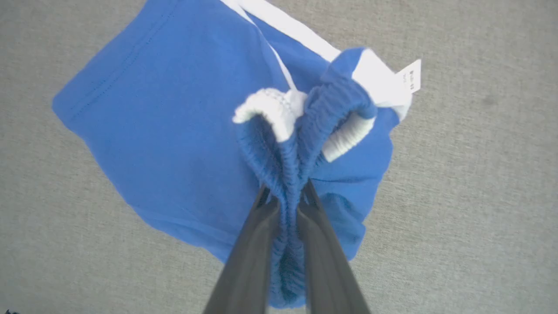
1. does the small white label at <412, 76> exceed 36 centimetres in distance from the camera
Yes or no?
No.
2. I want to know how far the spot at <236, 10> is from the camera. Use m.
The spot at <236, 10> sits about 0.154 metres away.
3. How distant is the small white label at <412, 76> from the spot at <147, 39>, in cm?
Around 20.0 centimetres, point to point.
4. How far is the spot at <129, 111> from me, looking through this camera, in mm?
159 millimetres.
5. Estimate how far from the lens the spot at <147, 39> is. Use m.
I'd say 0.160 metres.
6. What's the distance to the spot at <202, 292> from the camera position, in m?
Roughly 0.167 metres from the viewpoint.
